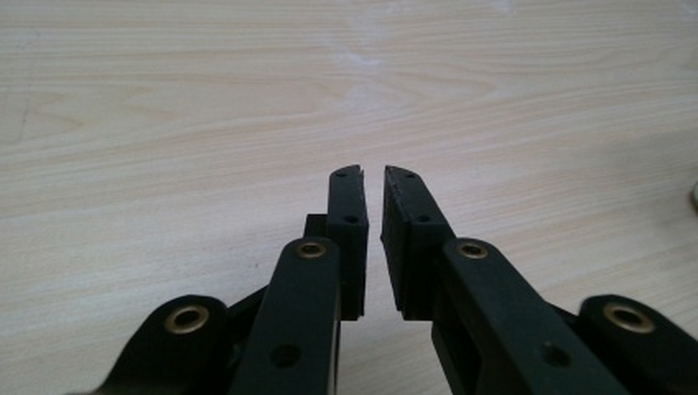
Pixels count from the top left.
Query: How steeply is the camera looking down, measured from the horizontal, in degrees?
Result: 55°.
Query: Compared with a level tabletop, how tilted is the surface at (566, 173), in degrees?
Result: 0°.
